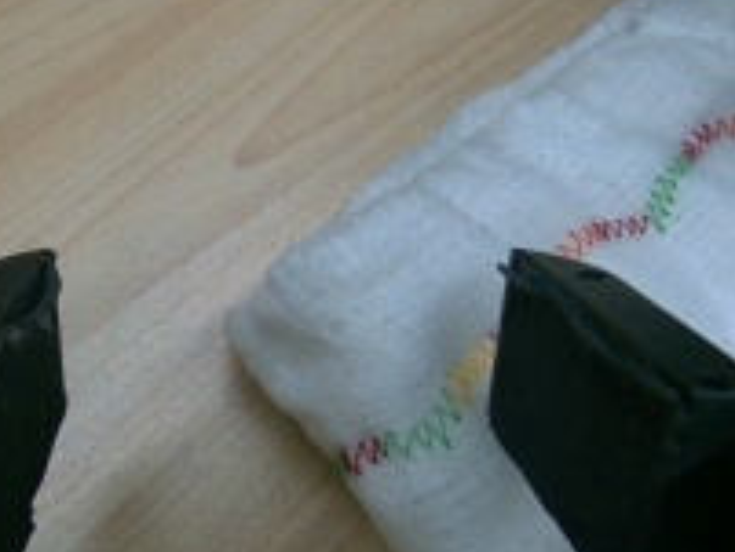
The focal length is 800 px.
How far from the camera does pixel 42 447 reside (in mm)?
85

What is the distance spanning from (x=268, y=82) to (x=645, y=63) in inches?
2.75

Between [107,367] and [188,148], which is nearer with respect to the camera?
[107,367]

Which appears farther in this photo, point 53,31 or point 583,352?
point 53,31

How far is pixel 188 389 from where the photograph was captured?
0.416 ft

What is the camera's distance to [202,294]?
0.445ft

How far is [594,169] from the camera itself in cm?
14.1

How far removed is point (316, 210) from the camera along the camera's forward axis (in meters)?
0.148

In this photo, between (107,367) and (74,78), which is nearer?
(107,367)

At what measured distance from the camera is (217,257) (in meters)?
0.140

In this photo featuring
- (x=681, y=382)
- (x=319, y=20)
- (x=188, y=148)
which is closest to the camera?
(x=681, y=382)

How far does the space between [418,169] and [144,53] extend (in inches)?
2.62

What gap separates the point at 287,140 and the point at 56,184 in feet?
0.147

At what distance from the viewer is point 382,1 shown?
6.97 inches

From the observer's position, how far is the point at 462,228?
0.116 metres

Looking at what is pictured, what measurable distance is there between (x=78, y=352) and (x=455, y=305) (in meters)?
0.062

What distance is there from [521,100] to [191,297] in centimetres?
6.9

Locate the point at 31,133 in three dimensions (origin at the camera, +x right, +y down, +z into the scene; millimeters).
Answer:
(-65, -28, 148)

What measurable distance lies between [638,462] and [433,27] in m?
0.120

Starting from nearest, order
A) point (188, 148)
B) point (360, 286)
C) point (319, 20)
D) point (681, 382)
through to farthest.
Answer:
1. point (681, 382)
2. point (360, 286)
3. point (188, 148)
4. point (319, 20)

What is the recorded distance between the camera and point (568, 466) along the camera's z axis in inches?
3.42

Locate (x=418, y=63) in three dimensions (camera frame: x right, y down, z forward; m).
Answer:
(0.009, -0.043, 0.169)

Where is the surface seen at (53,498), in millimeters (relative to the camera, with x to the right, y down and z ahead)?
(-48, 34, 114)
